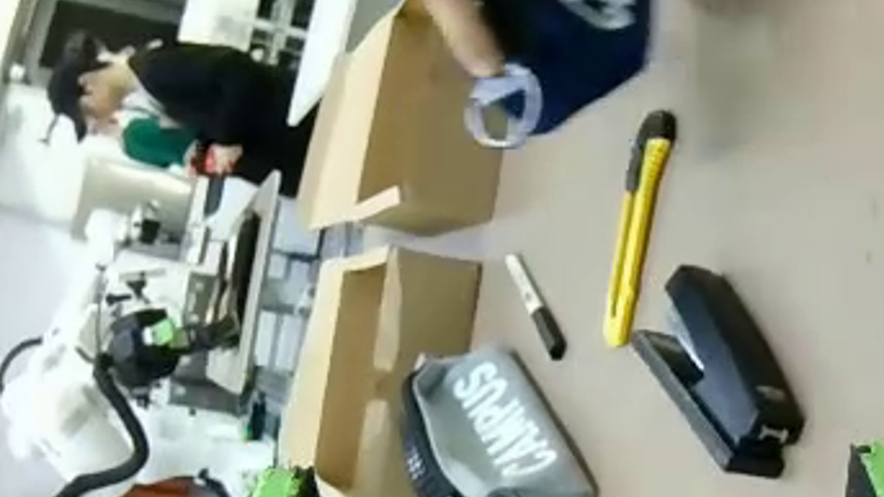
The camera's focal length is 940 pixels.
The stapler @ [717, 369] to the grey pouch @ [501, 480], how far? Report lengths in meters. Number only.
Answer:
0.191
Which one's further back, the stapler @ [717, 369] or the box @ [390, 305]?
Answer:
box
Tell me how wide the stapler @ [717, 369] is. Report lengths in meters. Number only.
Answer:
0.052
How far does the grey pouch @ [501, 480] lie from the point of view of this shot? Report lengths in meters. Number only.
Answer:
0.566
